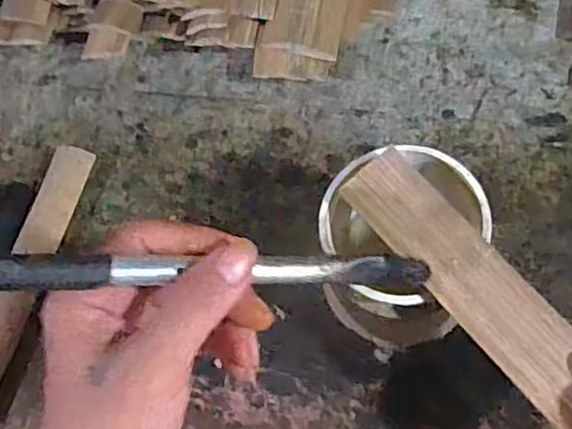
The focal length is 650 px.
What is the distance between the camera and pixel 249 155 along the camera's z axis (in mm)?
523

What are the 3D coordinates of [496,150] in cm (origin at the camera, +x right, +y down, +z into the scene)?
(16.5, -5.1, 50.5)

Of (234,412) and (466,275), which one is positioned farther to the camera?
(234,412)

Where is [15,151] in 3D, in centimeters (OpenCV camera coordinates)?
(-22.2, -5.2, 54.0)

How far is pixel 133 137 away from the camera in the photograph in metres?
0.54

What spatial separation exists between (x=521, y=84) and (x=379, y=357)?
253mm

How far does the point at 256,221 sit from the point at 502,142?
0.20 meters

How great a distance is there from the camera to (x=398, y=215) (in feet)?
1.17

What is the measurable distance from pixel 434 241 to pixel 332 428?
0.16 meters

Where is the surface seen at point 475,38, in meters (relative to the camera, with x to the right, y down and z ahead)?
(0.164, -0.152, 0.547)

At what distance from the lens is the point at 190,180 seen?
518 mm

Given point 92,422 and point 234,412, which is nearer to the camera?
point 92,422

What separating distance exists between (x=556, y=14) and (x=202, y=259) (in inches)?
16.83

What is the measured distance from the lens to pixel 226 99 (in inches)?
21.50

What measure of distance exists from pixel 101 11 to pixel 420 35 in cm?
27.1

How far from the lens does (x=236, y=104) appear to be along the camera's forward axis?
542 mm

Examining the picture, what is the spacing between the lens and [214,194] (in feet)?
1.68

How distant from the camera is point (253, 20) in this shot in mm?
521

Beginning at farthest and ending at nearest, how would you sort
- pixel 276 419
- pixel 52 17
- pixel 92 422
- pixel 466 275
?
1. pixel 52 17
2. pixel 276 419
3. pixel 466 275
4. pixel 92 422

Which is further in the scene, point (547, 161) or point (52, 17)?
point (52, 17)

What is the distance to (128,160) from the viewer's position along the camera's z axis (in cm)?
53.1

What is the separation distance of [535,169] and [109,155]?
33.9cm

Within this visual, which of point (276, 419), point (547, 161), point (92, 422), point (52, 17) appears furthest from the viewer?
point (52, 17)
